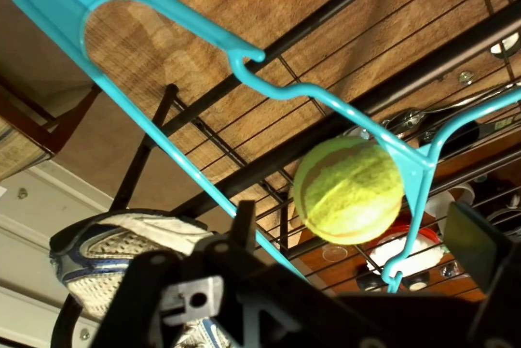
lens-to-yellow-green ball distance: 19 centimetres
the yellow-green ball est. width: 6 centimetres
